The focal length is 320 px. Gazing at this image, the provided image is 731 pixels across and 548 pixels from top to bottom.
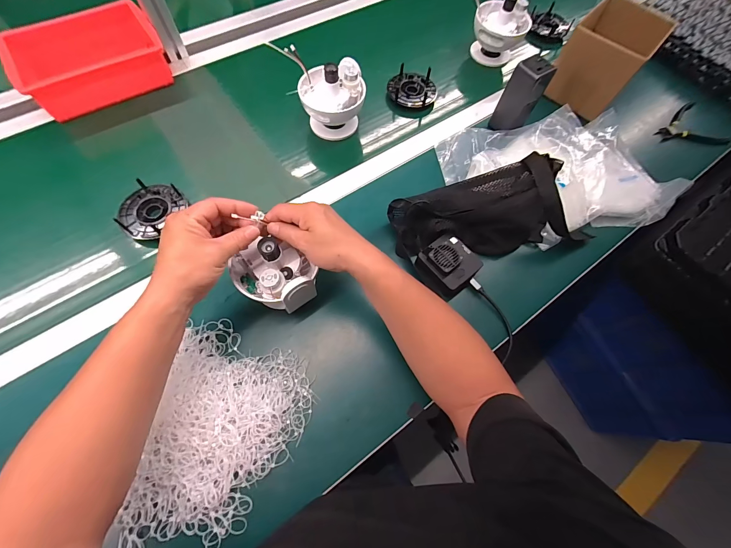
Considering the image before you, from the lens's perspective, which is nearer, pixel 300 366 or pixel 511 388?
pixel 511 388

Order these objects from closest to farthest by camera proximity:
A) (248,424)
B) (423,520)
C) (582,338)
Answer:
1. (423,520)
2. (248,424)
3. (582,338)

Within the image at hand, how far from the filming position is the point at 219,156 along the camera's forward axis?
1.943 feet

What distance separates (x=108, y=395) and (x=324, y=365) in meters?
0.236

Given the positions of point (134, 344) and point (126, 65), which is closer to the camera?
point (134, 344)

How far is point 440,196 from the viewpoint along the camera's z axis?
49.0 centimetres

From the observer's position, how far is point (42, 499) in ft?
0.792

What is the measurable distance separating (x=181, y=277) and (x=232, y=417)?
0.601 ft

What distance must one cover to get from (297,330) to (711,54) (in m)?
0.944

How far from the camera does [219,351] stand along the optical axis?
0.432 m

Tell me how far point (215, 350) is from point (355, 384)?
19.6 centimetres

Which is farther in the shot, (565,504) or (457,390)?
(457,390)

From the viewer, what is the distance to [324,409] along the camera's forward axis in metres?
0.422

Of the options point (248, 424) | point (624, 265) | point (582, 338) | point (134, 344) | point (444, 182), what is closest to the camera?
point (134, 344)

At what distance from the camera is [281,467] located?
39.0 cm

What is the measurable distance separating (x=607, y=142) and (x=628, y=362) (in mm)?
595

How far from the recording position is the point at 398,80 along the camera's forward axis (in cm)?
64.8

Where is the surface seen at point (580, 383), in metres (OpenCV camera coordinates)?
(0.704, 0.360, 1.047)

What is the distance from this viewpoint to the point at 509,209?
470 millimetres

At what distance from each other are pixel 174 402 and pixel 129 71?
1.985ft

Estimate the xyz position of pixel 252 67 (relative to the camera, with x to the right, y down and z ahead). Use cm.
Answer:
(-23.2, -42.2, 65.1)

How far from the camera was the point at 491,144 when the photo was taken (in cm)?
59.7

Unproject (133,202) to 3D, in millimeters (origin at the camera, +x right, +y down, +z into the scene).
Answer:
(-374, -115, 511)
